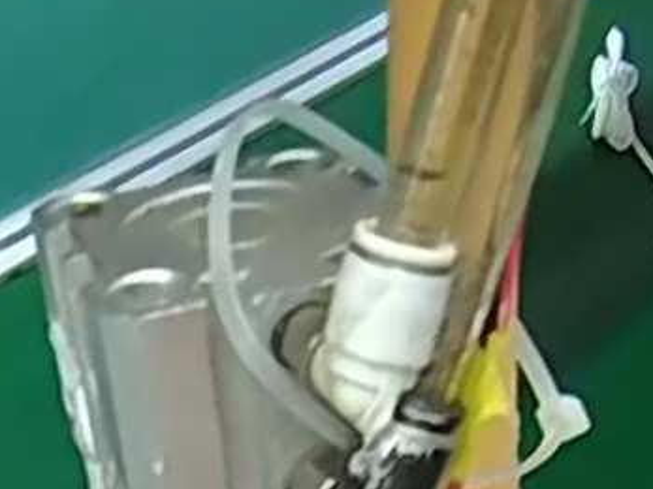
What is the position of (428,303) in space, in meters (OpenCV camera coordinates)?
(0.009, 0.005, 0.117)

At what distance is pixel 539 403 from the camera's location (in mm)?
175

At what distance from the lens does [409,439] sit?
0.411 ft

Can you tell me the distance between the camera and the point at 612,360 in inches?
27.69

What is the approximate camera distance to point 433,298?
0.117 m

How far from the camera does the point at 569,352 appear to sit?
28.27 inches

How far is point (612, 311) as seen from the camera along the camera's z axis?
691 mm

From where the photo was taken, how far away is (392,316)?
0.117m

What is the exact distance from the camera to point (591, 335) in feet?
2.314

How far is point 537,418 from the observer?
0.175 meters
